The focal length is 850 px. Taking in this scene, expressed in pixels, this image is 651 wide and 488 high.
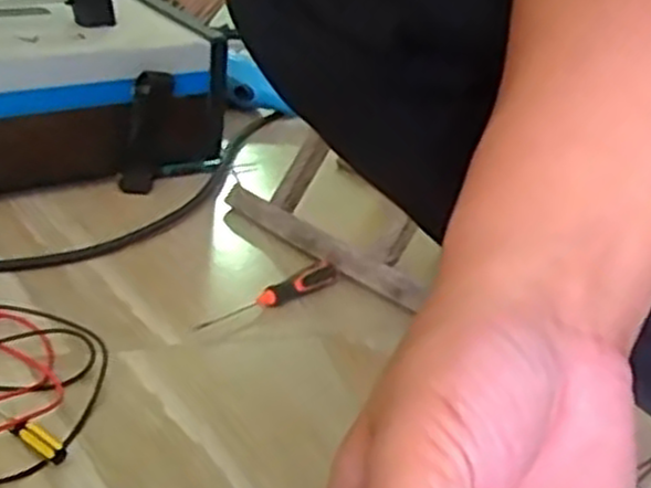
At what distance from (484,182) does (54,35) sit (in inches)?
31.73

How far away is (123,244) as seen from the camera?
845 mm

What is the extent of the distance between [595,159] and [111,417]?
462 mm

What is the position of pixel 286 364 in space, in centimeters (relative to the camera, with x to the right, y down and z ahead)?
(-3.3, 10.3, 72.5)

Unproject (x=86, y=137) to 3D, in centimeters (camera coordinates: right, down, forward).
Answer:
(-27.1, -12.1, 93.7)

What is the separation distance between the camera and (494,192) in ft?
0.863

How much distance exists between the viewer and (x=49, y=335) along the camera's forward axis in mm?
687

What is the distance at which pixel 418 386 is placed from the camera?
0.218 meters

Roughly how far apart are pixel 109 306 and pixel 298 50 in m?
0.397

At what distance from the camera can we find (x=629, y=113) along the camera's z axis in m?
0.274

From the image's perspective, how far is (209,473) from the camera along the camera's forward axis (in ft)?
1.936

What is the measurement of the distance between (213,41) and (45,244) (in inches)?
12.20

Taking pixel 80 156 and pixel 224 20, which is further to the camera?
pixel 224 20

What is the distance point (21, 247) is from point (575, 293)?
0.702 m

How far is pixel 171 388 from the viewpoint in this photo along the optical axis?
0.669 metres

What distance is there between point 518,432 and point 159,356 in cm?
52.2

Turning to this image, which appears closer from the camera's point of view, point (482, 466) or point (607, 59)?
point (482, 466)

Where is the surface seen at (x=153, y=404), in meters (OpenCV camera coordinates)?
(-0.133, 0.124, 0.645)

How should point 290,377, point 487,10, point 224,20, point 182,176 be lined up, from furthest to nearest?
point 224,20 > point 182,176 > point 290,377 > point 487,10

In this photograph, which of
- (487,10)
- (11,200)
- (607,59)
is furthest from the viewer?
(11,200)

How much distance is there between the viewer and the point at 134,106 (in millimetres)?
946

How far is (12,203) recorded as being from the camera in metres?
0.912

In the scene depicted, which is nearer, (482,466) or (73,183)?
(482,466)
